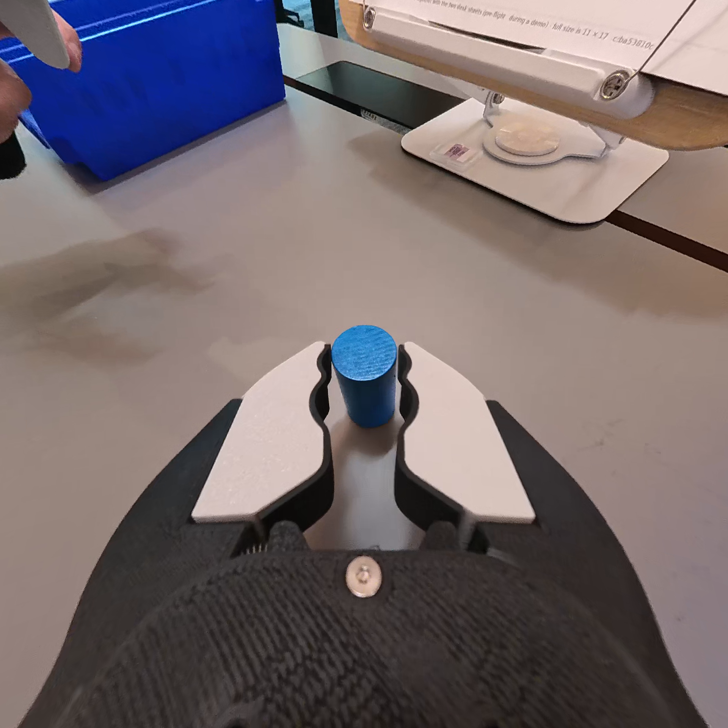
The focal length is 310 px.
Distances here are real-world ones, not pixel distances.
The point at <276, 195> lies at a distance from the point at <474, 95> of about 0.24 m.
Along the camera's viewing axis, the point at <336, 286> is 0.24 m out.
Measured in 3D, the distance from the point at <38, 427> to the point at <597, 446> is 0.34 m.
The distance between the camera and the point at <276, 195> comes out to 0.31 m.
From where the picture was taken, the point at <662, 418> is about 0.17 m away.
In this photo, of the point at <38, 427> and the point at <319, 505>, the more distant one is the point at <38, 427>.
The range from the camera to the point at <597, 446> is 0.17 m.
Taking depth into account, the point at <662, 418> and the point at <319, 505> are 0.20 m apart.
